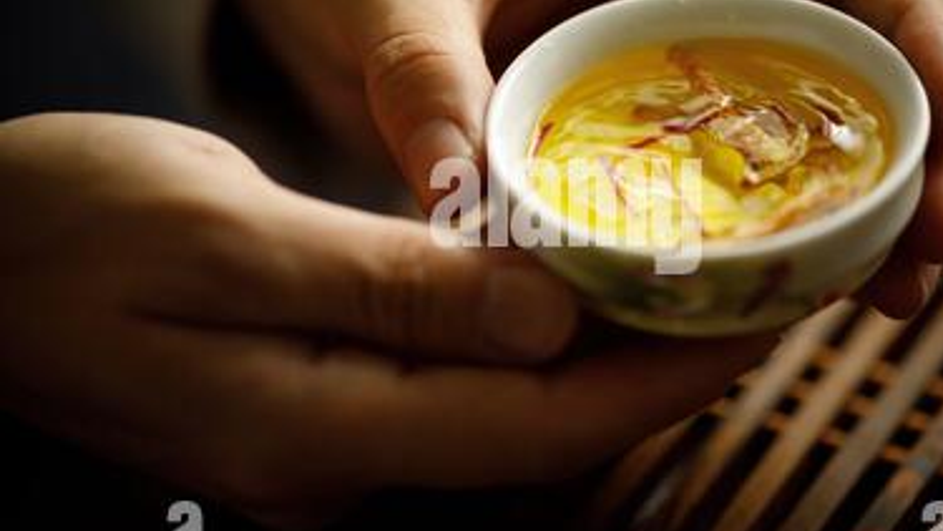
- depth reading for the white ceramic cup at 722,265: 12 in
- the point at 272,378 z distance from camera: 13 in
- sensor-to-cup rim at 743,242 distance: 13 in
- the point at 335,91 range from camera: 19 in
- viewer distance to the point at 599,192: 14 in
